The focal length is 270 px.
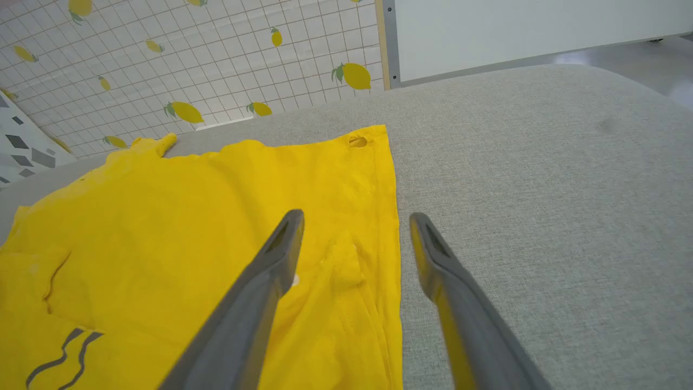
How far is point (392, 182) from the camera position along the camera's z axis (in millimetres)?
231

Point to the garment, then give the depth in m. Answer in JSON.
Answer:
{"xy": [190, 217], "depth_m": 0.253}

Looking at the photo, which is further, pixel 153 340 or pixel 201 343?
pixel 153 340

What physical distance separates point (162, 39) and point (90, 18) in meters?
0.19

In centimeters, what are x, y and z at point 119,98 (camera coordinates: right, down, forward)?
(-75.8, -31.8, 86.2)

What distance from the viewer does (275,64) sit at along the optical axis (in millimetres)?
803

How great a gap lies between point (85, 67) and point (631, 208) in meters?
1.24

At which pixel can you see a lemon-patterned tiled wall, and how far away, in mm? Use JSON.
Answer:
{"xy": [216, 53], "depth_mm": 776}

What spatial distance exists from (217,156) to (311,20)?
0.60 meters

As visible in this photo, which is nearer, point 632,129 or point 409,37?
point 632,129

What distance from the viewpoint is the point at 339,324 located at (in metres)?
0.16

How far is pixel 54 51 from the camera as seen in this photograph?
29.27 inches

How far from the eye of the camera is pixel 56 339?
0.19 metres

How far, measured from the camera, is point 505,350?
0.199ft

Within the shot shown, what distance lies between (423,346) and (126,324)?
0.21 m

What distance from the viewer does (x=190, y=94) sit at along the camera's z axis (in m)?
0.86

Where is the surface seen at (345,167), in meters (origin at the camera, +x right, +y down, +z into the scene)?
(-0.003, -0.026, 0.259)

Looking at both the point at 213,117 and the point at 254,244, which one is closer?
the point at 254,244

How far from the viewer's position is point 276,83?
84.4 cm
